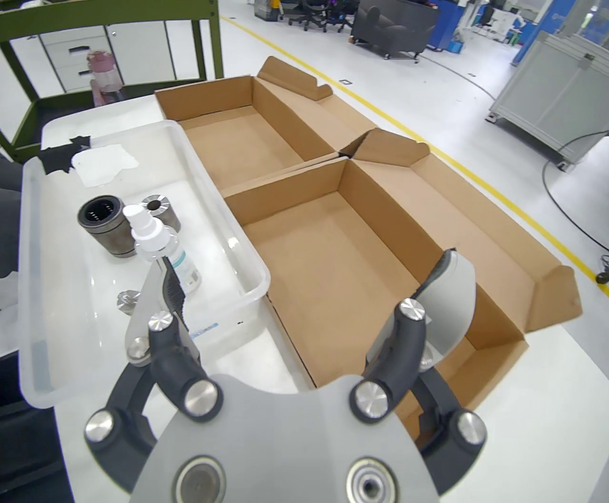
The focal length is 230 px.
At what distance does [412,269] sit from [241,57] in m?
2.934

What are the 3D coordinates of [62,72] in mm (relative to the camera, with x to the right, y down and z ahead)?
(-1524, -1106, 1313)

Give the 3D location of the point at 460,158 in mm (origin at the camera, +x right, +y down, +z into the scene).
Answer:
(1275, -649, 1692)

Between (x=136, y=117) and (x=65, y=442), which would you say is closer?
(x=65, y=442)

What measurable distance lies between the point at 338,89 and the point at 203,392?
2.577 m

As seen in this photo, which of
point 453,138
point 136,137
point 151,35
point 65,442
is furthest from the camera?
point 453,138

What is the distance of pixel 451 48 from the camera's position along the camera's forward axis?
385.0 cm

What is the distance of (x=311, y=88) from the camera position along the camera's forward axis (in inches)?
23.29

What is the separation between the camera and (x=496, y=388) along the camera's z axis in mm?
256

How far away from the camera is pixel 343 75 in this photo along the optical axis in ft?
7.653

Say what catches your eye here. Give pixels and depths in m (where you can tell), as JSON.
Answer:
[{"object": "bottle", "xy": [162, 243], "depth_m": 0.207}, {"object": "bin", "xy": [28, 200]}]

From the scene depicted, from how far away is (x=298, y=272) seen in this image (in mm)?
317

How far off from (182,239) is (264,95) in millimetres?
366

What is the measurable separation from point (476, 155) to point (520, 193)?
44.4 cm

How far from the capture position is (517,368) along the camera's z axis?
0.886 ft

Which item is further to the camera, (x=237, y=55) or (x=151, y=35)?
(x=237, y=55)

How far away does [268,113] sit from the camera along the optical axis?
0.496 meters

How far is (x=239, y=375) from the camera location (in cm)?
24.5
